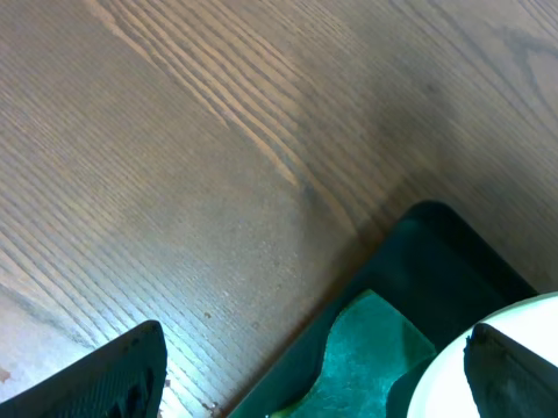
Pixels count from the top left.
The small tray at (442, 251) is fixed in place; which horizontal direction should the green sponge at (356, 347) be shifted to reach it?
Right.
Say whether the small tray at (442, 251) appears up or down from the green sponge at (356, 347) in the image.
Up.
